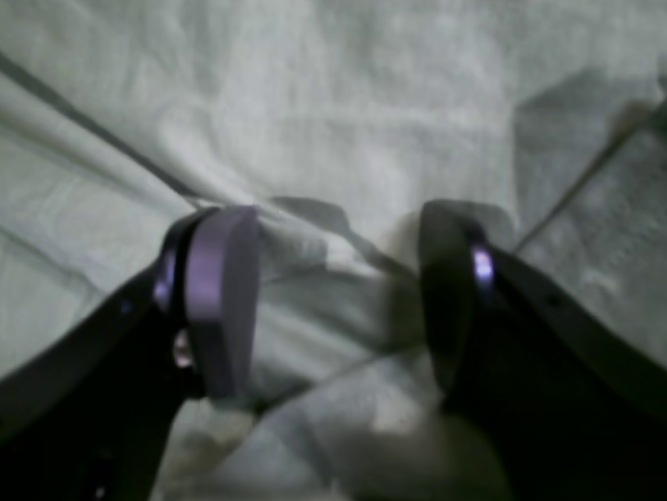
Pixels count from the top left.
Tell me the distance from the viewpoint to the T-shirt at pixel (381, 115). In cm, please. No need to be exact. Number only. 14
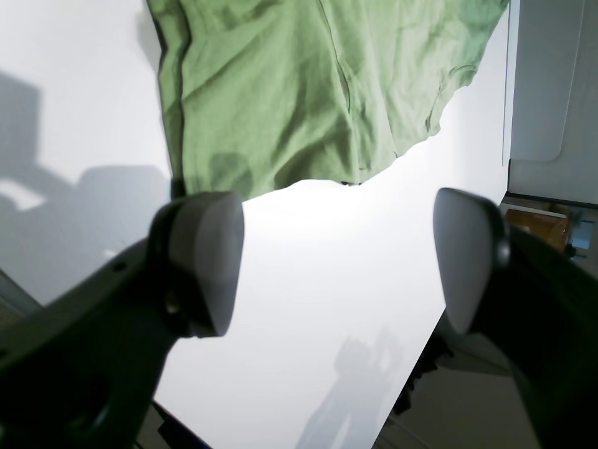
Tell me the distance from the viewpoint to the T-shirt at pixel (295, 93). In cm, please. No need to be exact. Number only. 24
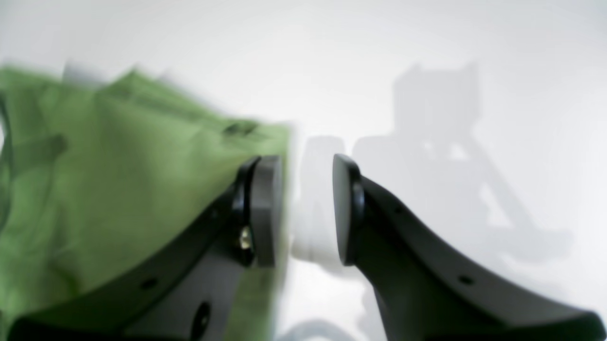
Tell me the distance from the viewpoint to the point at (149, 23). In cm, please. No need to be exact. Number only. 18
